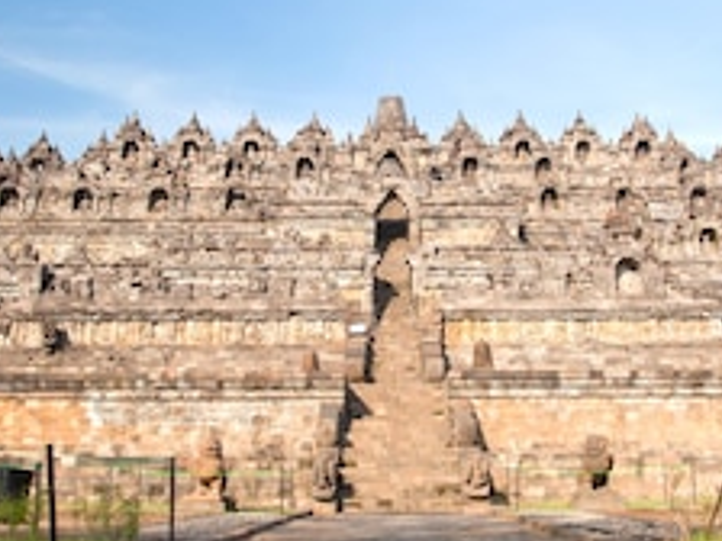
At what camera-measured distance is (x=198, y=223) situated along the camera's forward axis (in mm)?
44672

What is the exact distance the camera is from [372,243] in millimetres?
42251

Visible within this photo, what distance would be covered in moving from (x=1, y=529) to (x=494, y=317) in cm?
1514

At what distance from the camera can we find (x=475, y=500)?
21634mm

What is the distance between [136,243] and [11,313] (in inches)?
614

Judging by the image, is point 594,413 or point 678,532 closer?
point 678,532

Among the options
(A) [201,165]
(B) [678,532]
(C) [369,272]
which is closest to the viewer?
(B) [678,532]

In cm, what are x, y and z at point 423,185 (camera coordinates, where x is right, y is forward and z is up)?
(253, 4440, 341)

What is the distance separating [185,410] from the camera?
24.0m

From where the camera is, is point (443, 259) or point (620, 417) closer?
point (620, 417)

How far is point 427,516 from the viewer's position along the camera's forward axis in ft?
65.4

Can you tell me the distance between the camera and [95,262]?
41.1m

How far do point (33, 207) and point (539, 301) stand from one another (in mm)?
24439

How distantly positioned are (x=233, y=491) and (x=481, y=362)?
6701 millimetres

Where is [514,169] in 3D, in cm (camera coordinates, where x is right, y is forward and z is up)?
(679, 4893, 448)

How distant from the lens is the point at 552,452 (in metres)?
23.5

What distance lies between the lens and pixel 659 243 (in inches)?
1680

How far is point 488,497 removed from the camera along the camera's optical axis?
2160 cm

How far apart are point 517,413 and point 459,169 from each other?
25913 millimetres

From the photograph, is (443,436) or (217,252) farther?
(217,252)

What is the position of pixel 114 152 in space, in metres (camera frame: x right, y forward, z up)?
(-10.91, 49.57, 5.21)

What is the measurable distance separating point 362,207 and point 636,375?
67.3 ft

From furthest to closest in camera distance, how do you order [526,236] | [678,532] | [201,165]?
[201,165]
[526,236]
[678,532]
